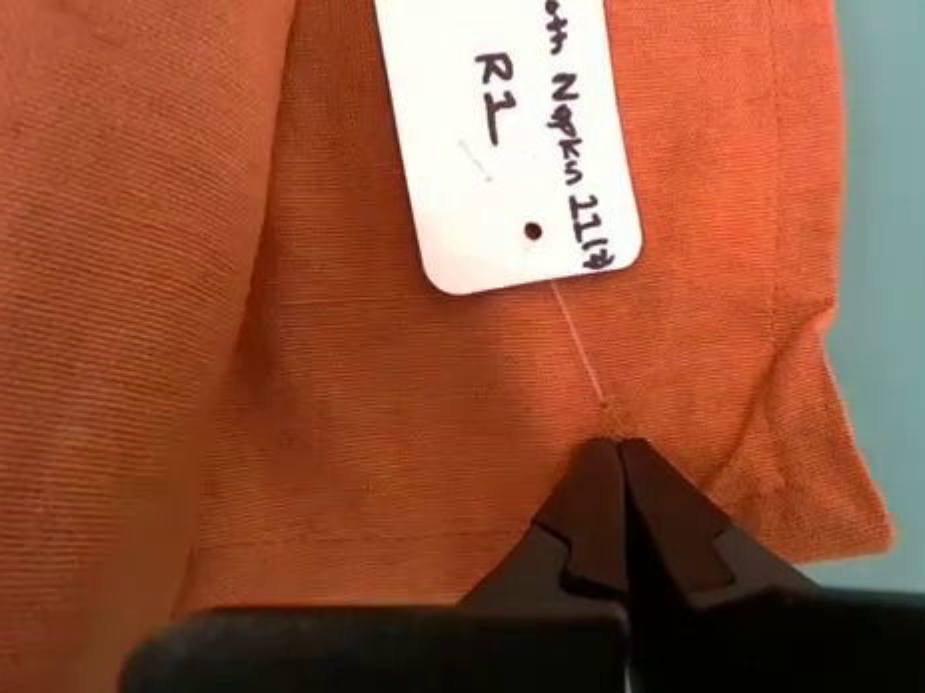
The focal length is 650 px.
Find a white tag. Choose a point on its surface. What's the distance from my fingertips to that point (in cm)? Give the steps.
Where the fingertips would meet: pixel (603, 472), depth ≈ 10.9 cm
White tag: pixel (498, 62), depth ≈ 10.3 cm
Ahead = object depth − fingertip depth = 10.3 − 10.9 = -0.6 cm
Right of the fingertips ≈ -1.7 cm
Down from the fingertips ≈ -6.6 cm
Distance = √(ahead² + right² + down²) = √((-0.6)² + (-1.7)² + (-6.6)²) = 6.8 cm
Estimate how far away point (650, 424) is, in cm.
11.1
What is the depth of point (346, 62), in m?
0.103
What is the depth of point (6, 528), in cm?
7.9
